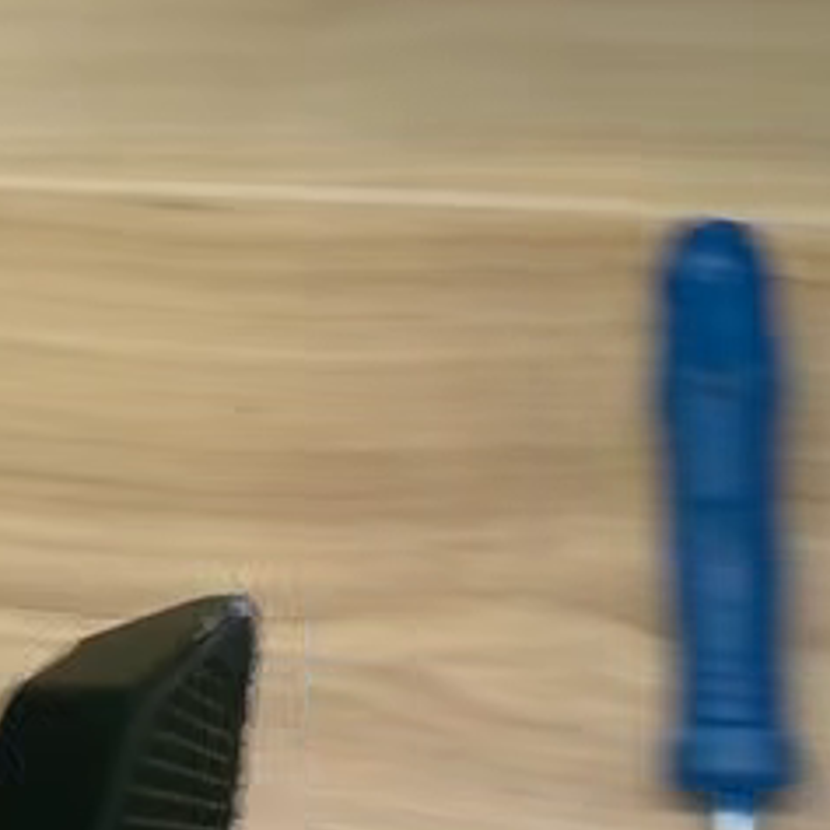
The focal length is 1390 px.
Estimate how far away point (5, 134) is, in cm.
26.2
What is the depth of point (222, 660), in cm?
9.4
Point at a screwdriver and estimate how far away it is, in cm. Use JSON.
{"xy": [726, 758], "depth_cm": 18.8}
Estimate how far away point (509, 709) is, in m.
0.208
